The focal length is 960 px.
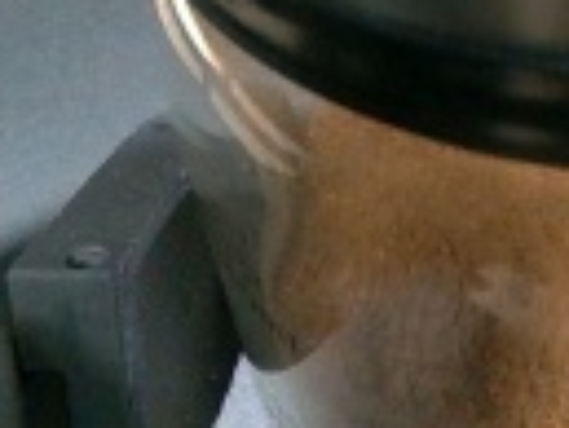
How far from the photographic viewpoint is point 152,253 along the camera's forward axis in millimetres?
81

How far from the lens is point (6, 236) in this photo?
13.8 centimetres

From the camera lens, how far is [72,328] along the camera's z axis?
78mm

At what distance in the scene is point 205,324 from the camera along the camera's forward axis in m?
0.091

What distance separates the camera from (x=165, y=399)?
0.084m

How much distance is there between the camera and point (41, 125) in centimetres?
15.7
